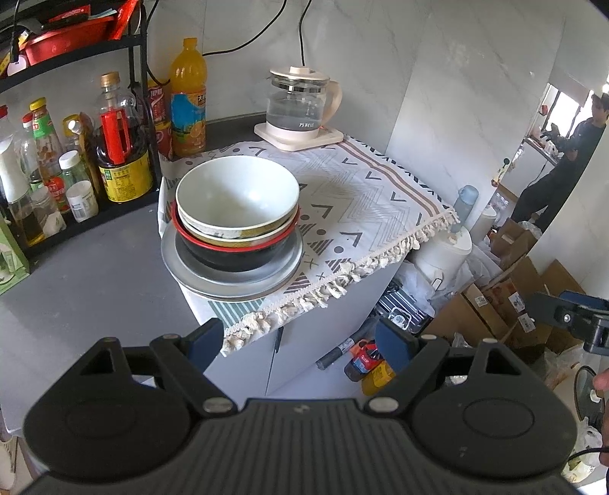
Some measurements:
Tell me how far into the scene the white bowl at pixel (x=238, y=198) sits, measured from the camera. Answer in a sentence. -> I'd say 15.9 inches.
What distance separates the spot at (x=420, y=56) from the camera? Answer in a sentence. -> The depth is 38.4 inches.
how far apart the white bowl at pixel (x=238, y=198) and the red-rimmed black bowl at pixel (x=236, y=252)
Answer in a sentence. -> The distance is about 4.8 inches.
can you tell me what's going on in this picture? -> a black gripper faces a kitchen counter with stacked bowls and plates and a glass kettle on a patterned cloth, with bottles on a rack to the left and cardboard boxes on the floor to the right.
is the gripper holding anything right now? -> no, it's empty
Measure the spot at (x=206, y=202) to the spot at (x=443, y=300), straight line. Tell me briefly. -> Just about 40.5 inches.
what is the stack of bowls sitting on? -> metal plates
